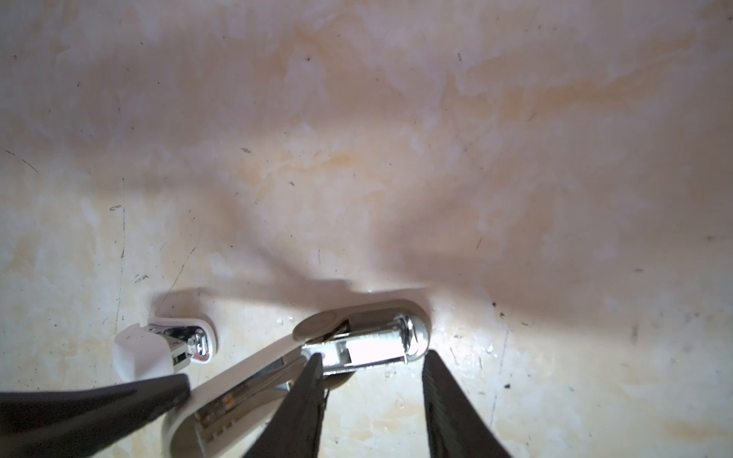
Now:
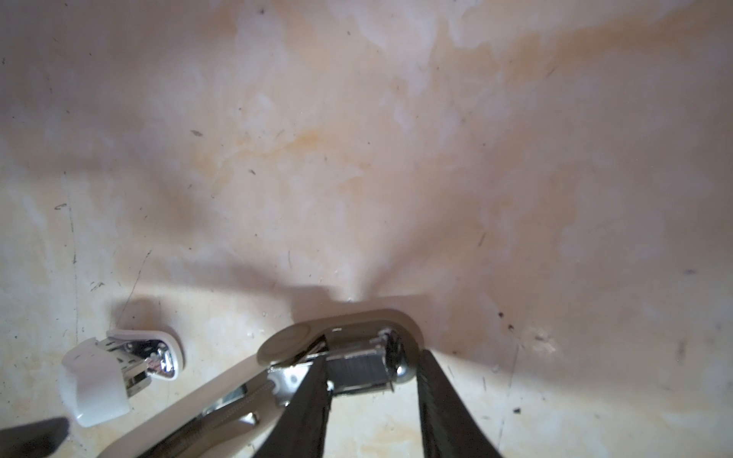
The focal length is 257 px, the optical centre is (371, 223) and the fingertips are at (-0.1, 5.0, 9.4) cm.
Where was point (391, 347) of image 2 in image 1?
[404, 329]
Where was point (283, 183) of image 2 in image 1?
[318, 194]
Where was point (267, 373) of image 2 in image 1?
[301, 349]
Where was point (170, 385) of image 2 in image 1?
[202, 369]
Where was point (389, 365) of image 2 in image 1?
[404, 343]
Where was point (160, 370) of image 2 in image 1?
[196, 354]
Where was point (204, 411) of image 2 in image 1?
[250, 377]
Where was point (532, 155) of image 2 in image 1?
[518, 178]
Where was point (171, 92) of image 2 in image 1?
[227, 116]
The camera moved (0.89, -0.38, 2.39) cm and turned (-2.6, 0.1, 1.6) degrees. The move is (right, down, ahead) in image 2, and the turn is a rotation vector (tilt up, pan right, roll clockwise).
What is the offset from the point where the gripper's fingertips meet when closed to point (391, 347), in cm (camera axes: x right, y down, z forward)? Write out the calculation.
In image 1: (404, 329)
Lens distortion: small
Corrected for the turn = (404, 329) rotated by (2.6, -0.1, -1.6) degrees = (406, 315)
Shift in y = 315 - 347 = -32 px
Pixels from centre = 315 - 223 = 92 px
Depth = (focal length · move down - pixels from centre · move ahead) / shift = (257 · (-0.38) - 92 · 2.39) / (-32) = (-97.66 - 219.88) / (-32) = -317.54 / (-32) = 9.9 cm
Right of the camera ≈ 0.8 cm
Down from the camera ≈ 4.5 cm
From the fingertips = (right, down, depth) - fingertips = (0.8, 4.5, 9.9) - (-0.1, 5.0, 9.4) = (0.9, -0.5, 0.5) cm
Between the fingers? maybe
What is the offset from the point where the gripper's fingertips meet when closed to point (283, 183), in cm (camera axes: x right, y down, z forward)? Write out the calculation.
In image 1: (318, 194)
Lens distortion: small
Corrected for the turn = (318, 194) rotated by (2.6, -0.1, -1.6) degrees = (316, 184)
Shift in x = 316 - 283 = 33 px
Pixels from centre = 316 - 371 = -55 px
Depth = (focal length · move right - pixels from centre · move ahead) / shift = (257 · 0.89 - (-55) · 2.39) / 33 = (228.73 - (-131.45)) / 33 = 360.18 / 33 = 10.9 cm
Right of the camera = (x - centre x) · depth / focal length = (283 - 371) · 10.9 / 257 = -3.7 cm
Down from the camera = (y - centre y) · depth / focal length = (183 - 223) · 10.9 / 257 = -1.7 cm
From the fingertips = (right, down, depth) - fingertips = (-3.7, -1.7, 10.9) - (-0.1, 5.0, 9.4) = (-3.6, -6.7, 1.5) cm
Between the fingers? no
